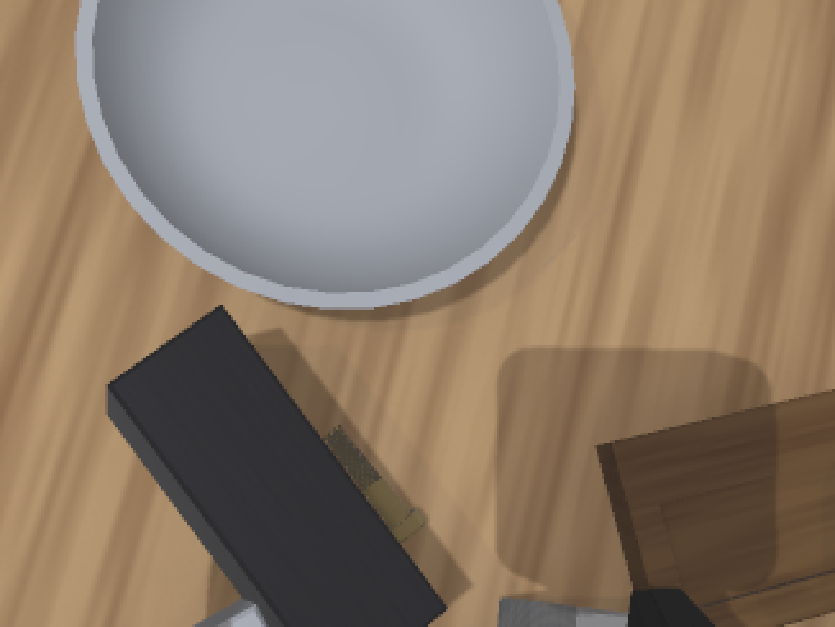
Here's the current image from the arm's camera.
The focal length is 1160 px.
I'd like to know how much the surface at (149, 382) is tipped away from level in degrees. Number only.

0

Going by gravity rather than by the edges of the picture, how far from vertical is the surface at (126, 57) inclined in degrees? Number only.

41

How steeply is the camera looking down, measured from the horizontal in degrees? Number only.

71

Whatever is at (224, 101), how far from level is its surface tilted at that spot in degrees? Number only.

0

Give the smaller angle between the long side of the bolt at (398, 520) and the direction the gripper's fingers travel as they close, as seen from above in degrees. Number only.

52

